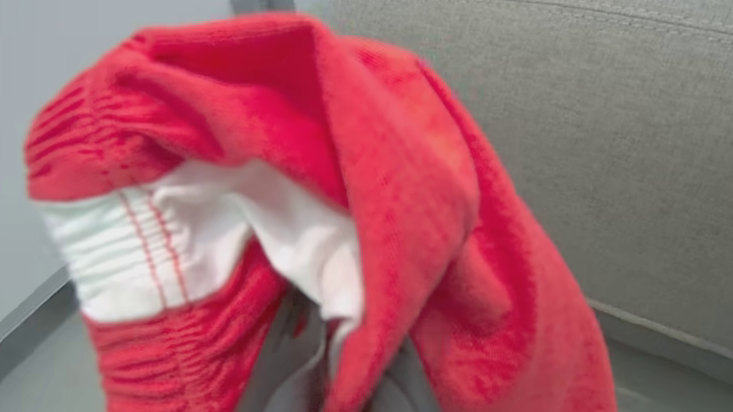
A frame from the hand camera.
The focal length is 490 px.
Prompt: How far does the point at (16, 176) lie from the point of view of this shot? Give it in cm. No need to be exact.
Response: 44

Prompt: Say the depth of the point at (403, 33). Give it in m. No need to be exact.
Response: 0.36

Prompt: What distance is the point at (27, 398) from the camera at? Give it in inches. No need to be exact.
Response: 19

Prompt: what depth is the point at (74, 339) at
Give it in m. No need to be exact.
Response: 0.53

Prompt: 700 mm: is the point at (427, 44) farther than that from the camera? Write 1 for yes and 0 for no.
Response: 0

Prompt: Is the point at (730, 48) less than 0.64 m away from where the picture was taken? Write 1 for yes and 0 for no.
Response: 1

